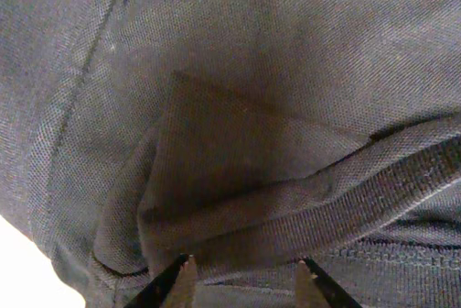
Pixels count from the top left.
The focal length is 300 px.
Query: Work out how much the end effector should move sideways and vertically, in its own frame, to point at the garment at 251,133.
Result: 0.2 cm right, 3.5 cm up
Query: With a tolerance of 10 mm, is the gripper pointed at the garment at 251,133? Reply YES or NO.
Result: NO
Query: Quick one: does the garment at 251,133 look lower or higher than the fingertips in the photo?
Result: higher
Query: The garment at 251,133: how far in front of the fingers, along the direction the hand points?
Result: approximately 3.1 cm
